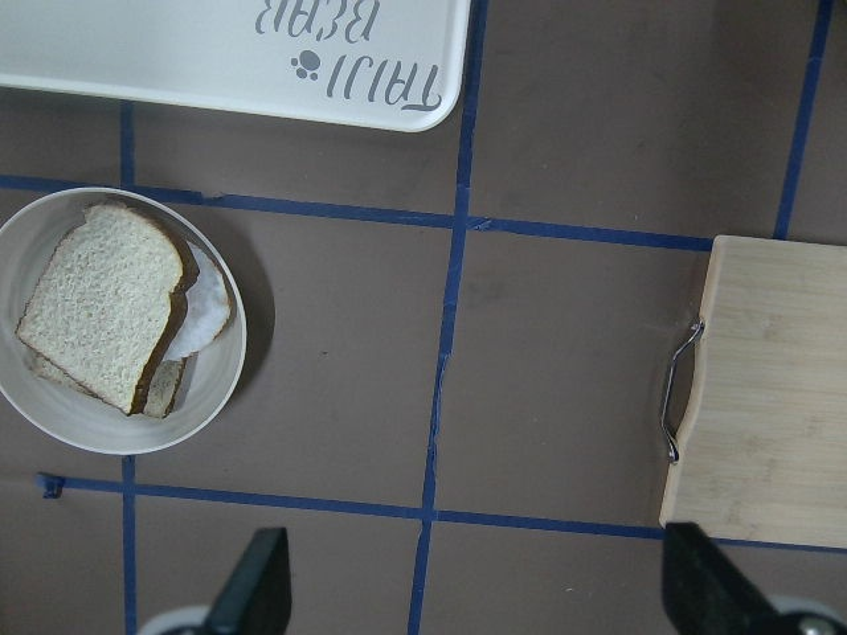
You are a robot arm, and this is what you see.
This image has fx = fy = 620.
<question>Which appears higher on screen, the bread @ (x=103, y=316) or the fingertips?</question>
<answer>the bread @ (x=103, y=316)</answer>
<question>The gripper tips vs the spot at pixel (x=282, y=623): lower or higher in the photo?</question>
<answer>higher</answer>
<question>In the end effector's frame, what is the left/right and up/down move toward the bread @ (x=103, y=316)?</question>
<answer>23.6 centimetres to the left / 2.9 centimetres up</answer>
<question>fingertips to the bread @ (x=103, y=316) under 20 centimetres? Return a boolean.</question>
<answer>false</answer>
